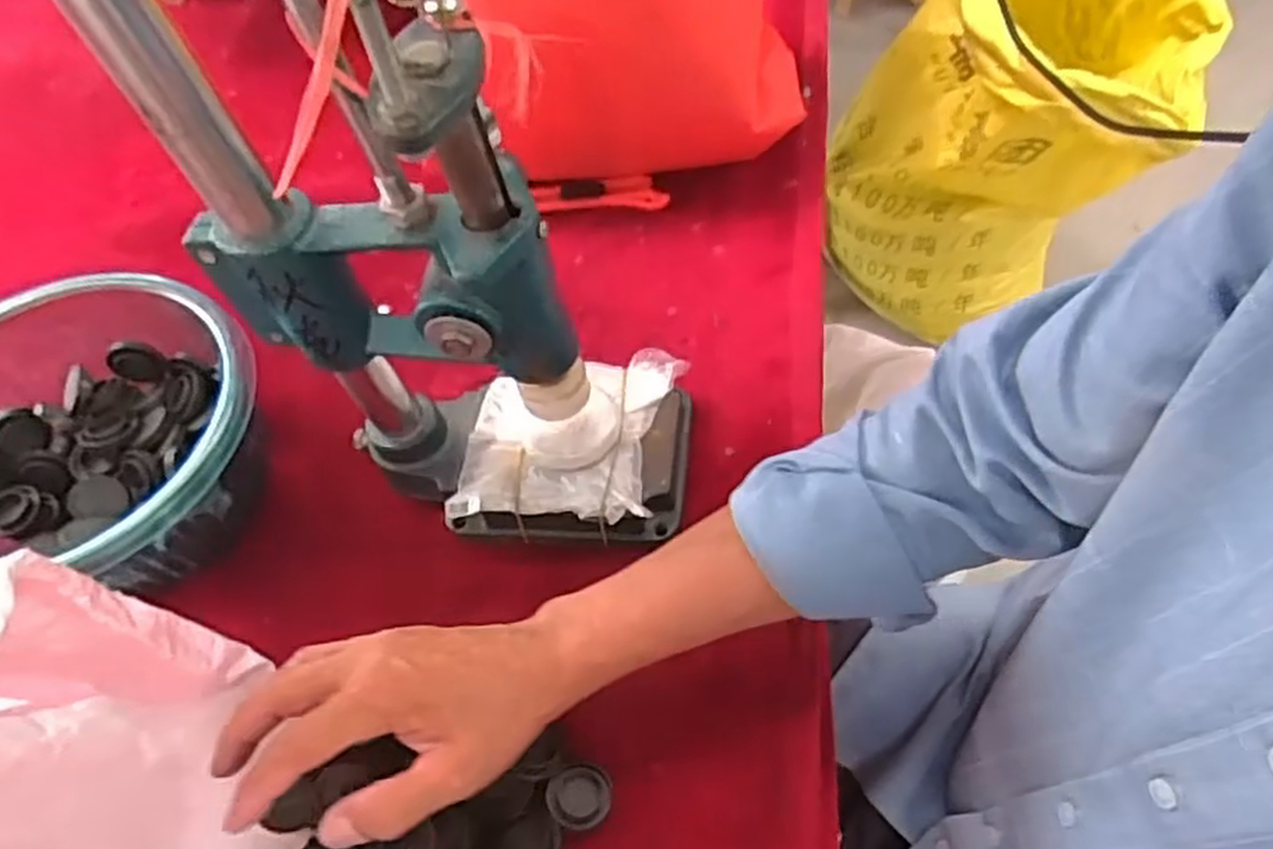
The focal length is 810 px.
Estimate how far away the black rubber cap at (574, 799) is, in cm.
42.6
